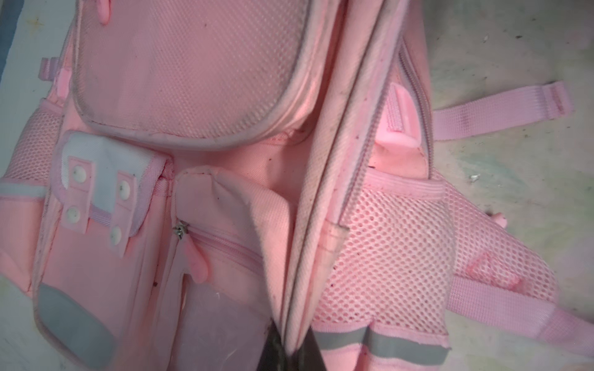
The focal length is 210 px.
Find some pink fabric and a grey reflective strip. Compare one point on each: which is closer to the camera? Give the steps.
Pink fabric: at (522, 106), depth ≈ 16.5 cm
Grey reflective strip: at (386, 347), depth ≈ 9.3 cm
Compare the depths: 9.3 < 16.5
Answer: grey reflective strip
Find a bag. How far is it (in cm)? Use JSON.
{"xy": [223, 206], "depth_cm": 10.1}
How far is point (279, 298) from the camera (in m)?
0.077
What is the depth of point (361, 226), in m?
0.096
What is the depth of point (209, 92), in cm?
9.2
